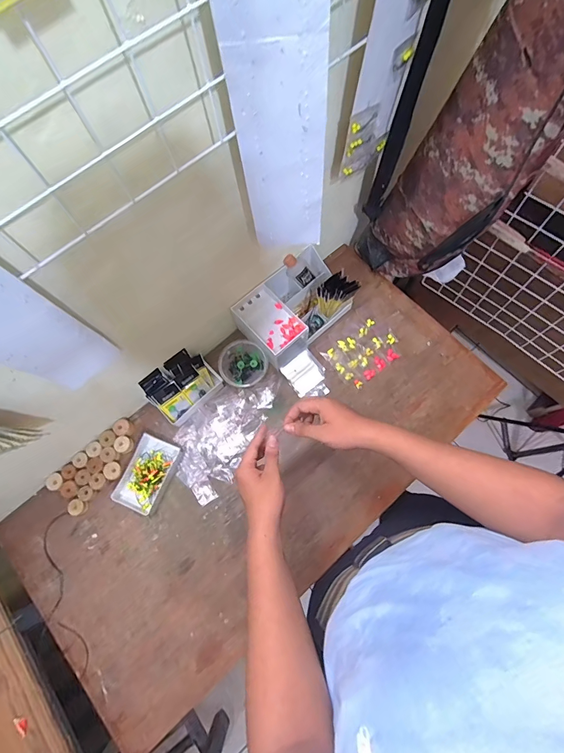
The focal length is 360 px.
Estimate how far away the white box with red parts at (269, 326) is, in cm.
78.0
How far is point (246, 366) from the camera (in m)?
0.765
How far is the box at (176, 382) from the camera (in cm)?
75.6
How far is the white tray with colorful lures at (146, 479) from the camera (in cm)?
73.4
